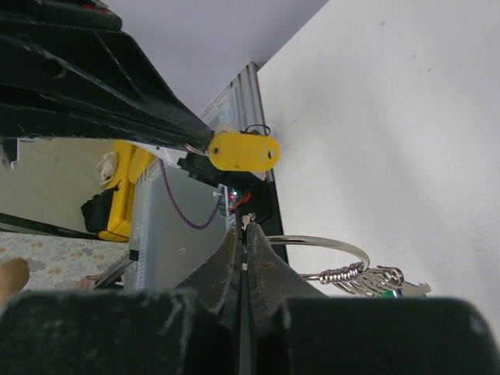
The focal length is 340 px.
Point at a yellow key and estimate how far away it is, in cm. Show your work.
Location: (242, 152)
Endpoints: (243, 170), (244, 133)
Size in the image = sqrt((244 - 243)**2 + (170 - 133)**2) = 37 px
Real size ~ 2.1 cm
Distance from the camera = focal length * real size / size in the image = 340 * 2.1 / 37 = 19.3 cm
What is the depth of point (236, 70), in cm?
78.6
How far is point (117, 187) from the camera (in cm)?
258.4
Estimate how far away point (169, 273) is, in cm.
75.0
